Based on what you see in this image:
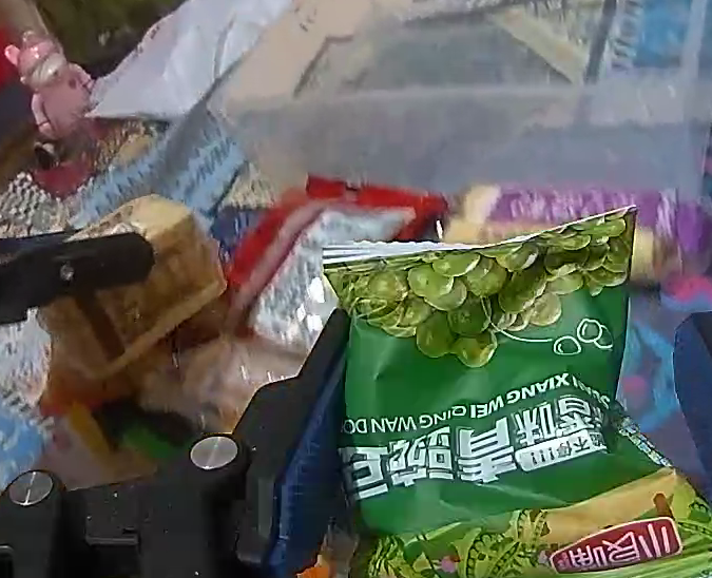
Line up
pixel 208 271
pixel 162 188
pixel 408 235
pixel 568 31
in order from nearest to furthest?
pixel 208 271, pixel 408 235, pixel 568 31, pixel 162 188

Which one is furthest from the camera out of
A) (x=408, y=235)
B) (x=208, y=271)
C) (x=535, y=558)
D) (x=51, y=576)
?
(x=408, y=235)

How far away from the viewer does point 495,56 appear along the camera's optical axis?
37.0 cm

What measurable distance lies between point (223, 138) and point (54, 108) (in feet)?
2.49

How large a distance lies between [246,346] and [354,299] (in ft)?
0.57

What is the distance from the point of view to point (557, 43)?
1.145ft

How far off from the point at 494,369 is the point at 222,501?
4.8 centimetres

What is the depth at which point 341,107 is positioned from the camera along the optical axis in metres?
0.29

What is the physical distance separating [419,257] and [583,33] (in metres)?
0.29

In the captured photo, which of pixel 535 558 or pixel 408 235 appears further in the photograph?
pixel 408 235

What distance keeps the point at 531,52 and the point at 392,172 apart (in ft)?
0.39

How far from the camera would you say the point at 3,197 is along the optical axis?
99.9cm

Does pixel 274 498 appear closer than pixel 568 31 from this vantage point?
Yes

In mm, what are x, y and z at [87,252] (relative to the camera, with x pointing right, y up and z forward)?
(-96, 9, 217)

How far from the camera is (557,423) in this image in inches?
3.70

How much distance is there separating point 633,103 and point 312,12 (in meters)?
0.39

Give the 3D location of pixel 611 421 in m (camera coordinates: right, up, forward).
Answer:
(0.037, -0.021, 0.093)

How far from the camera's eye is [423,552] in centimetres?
9.3

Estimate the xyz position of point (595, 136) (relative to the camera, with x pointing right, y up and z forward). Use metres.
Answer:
(0.090, 0.057, 0.230)

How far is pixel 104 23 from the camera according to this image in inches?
60.52

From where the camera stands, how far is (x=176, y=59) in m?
0.97

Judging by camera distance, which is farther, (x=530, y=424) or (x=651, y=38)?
(x=651, y=38)

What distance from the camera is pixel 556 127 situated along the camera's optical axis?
236 mm
